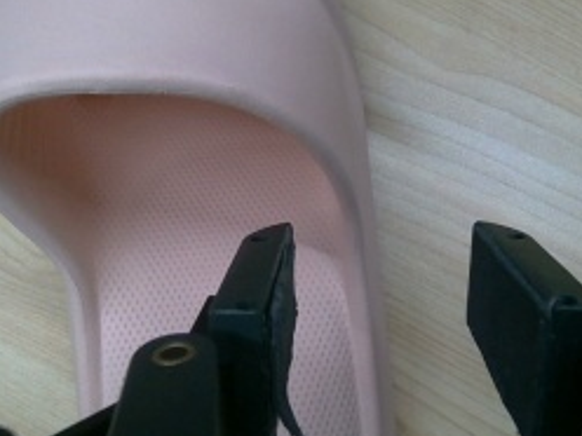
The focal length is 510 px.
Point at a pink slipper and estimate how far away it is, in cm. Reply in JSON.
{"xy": [160, 120], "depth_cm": 16.4}
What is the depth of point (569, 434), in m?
0.076
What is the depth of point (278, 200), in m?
0.156
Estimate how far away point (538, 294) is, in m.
0.075
